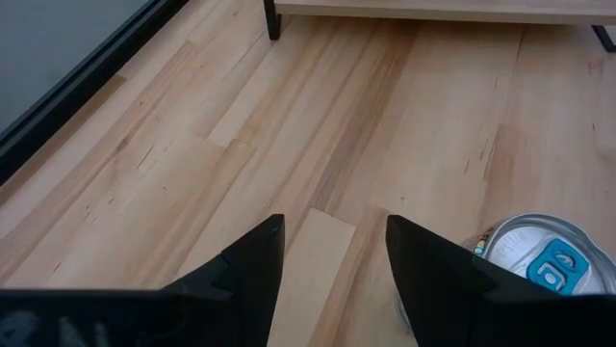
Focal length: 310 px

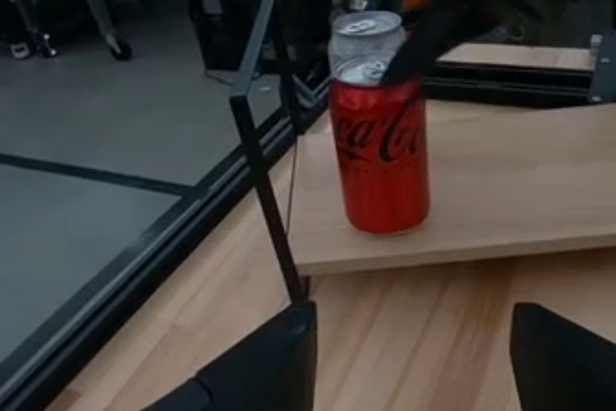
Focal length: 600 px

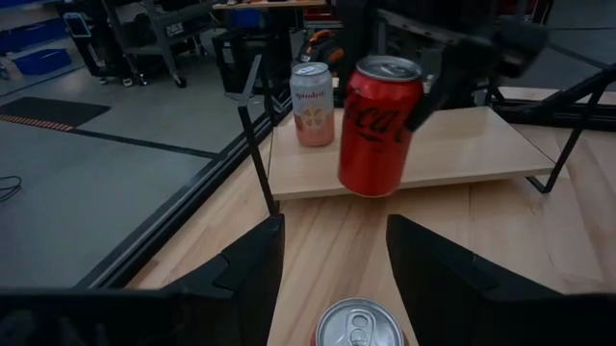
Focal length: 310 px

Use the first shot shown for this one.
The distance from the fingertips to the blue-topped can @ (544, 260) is 8 cm.
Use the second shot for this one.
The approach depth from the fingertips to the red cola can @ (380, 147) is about 30 cm.
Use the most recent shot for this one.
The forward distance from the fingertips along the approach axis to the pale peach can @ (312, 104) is 38 cm.
